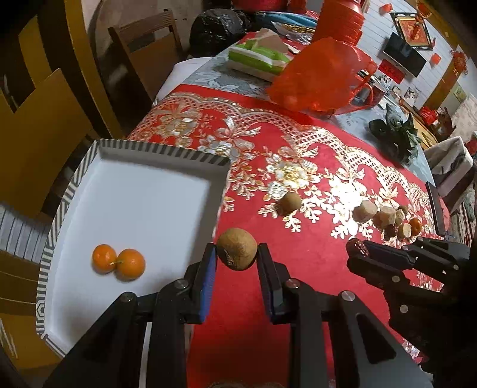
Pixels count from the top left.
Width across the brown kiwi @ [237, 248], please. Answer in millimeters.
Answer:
27 mm wide.
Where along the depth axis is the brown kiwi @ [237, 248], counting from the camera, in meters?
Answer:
I'd say 0.107 m.
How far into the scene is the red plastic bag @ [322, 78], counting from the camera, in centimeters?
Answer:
Estimated at 25.3 cm.
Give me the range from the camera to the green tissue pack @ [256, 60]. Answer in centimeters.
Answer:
Roughly 34.3 cm from the viewpoint.
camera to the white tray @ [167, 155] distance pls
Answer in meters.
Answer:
Roughly 0.230 m.
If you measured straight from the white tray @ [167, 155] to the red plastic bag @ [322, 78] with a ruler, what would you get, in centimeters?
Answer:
It comes to 30.0 cm.
